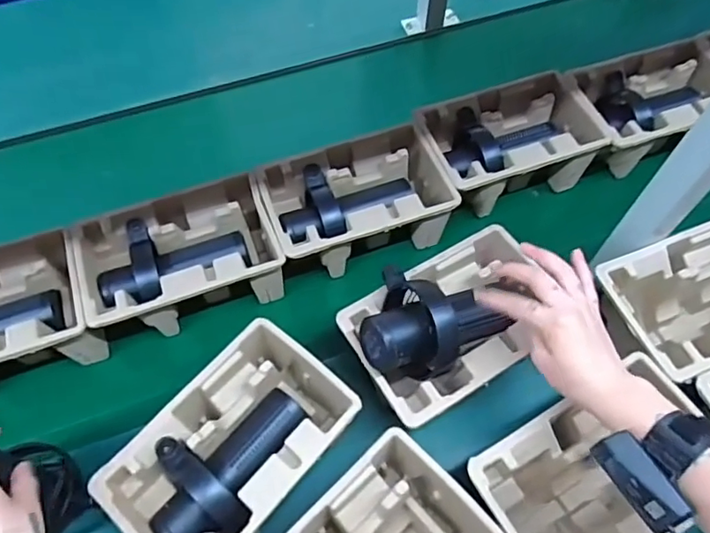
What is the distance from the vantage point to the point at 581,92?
0.759 m

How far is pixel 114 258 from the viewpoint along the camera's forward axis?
26.21 inches

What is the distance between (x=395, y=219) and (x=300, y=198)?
0.146 m

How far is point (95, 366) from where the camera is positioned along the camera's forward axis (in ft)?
2.228

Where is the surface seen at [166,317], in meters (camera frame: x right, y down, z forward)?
(-0.227, 0.061, 0.663)

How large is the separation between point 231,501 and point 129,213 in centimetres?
35.7

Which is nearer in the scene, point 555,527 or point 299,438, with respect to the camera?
point 299,438

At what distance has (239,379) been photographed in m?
0.574

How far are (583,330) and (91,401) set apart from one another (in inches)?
22.17

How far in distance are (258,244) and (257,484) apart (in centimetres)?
32.4

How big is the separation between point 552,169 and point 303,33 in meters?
0.498

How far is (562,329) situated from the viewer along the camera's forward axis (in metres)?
0.472

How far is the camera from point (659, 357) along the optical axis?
1.845 feet

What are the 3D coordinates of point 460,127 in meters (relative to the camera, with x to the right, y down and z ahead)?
(0.144, -0.190, 0.752)

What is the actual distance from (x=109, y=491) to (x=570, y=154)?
0.642m

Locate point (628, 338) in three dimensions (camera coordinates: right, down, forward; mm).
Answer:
(288, 76, 581)

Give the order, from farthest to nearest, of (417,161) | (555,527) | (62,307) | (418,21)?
(418,21) → (417,161) → (62,307) → (555,527)

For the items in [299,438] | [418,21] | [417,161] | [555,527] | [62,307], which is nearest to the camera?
[299,438]

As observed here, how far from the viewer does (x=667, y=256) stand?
627 millimetres

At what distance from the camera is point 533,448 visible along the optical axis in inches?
20.78

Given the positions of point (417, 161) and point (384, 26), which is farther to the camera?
point (384, 26)

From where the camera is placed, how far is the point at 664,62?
800 mm

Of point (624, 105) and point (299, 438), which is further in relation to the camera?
point (624, 105)
